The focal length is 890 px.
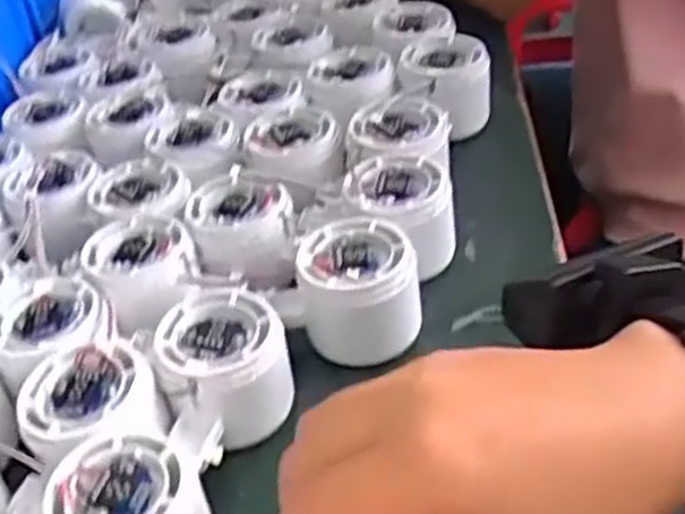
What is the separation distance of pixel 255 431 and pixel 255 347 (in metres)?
0.040

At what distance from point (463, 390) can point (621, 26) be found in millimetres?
579

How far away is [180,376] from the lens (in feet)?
1.252

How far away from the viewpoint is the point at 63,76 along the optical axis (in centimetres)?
63.4

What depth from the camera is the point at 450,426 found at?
25.5 cm

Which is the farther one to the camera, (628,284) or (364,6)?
(364,6)

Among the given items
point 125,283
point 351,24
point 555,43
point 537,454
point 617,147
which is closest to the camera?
point 537,454

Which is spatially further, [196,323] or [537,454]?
[196,323]

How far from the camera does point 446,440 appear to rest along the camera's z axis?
0.830 feet

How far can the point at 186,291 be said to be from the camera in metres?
0.420

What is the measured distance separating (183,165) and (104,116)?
107 mm

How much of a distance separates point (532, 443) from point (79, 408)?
205mm

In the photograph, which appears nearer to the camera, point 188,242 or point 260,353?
point 260,353

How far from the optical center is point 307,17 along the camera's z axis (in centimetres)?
66.8

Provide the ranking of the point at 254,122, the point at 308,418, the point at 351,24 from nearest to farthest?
the point at 308,418 → the point at 254,122 → the point at 351,24

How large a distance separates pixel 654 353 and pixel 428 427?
0.085m

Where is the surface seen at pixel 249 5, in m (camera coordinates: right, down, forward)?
(-0.072, -0.195, 0.689)

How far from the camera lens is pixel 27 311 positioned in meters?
0.429

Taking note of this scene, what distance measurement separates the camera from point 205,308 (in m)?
0.413

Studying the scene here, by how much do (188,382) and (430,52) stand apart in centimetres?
30.9

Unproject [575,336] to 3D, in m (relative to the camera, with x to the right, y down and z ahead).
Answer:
(0.081, 0.028, 0.309)

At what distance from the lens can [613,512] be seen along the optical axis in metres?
0.259

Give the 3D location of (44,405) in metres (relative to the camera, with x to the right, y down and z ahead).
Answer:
(-0.128, 0.064, 0.379)
